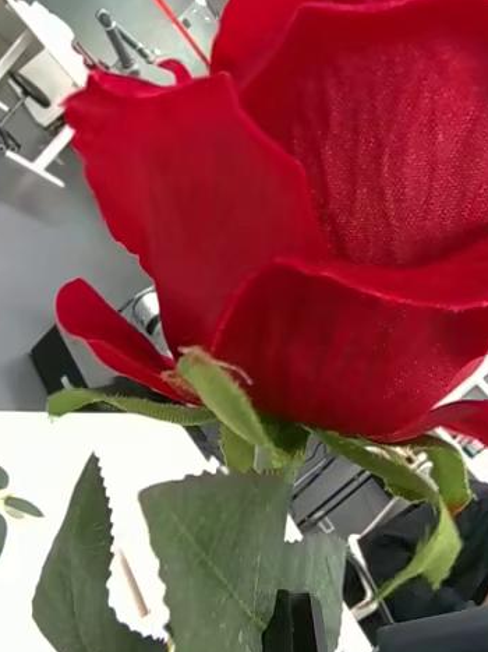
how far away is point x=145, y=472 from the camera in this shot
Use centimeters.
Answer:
84.1 centimeters.
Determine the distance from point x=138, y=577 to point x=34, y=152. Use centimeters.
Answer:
442.8 centimeters.
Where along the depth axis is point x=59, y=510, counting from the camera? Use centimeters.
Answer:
63.9 centimeters.
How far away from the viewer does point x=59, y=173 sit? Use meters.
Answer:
4.746 meters.
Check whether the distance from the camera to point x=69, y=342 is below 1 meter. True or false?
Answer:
False.
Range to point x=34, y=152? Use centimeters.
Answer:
441.4 centimeters.
